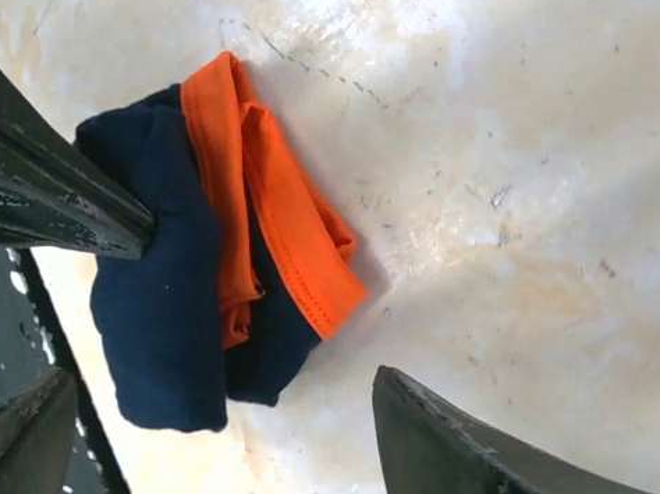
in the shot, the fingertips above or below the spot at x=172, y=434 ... above
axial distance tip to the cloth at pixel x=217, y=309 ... 3.4cm
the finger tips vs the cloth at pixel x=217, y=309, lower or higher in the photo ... lower
